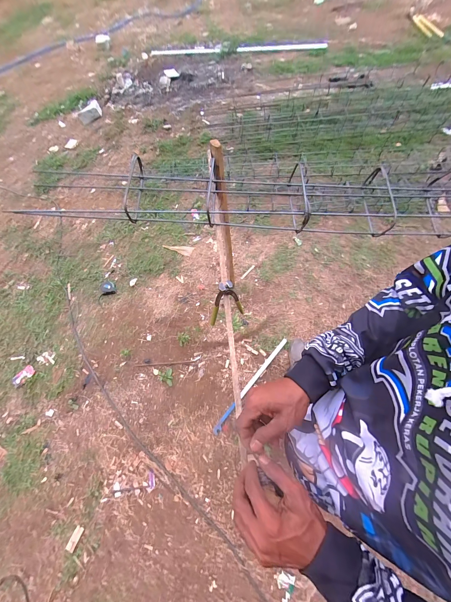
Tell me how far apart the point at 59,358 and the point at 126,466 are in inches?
28.21

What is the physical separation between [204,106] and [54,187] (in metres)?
1.542

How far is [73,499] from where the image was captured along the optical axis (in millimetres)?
1135

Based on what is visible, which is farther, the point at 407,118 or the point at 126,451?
the point at 407,118

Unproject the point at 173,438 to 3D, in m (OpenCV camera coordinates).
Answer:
(-0.259, 0.686, 1.214)

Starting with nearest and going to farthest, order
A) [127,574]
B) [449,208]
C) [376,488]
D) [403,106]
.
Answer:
[376,488], [127,574], [449,208], [403,106]

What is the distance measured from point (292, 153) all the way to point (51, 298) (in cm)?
214.6

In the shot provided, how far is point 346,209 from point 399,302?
69.05 inches

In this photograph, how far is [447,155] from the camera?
72.66 inches

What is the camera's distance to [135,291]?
5.187 feet

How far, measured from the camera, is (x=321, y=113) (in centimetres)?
205.2

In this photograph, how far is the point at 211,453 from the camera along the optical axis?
1.168 m

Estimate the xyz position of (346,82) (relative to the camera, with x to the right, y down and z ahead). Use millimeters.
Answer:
(1025, -1852, 2061)

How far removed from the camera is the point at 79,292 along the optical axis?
162.4 centimetres

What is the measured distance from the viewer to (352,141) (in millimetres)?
2009

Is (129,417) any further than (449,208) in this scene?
No

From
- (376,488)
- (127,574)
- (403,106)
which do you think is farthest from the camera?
(403,106)

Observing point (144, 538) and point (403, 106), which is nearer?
point (144, 538)

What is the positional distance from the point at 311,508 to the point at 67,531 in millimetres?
1363

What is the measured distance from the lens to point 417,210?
1.745m

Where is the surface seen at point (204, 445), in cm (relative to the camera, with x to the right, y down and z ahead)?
(-10.0, 70.3, 118.7)

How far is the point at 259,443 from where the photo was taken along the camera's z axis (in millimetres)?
345

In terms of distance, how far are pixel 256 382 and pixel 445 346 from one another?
1143 mm
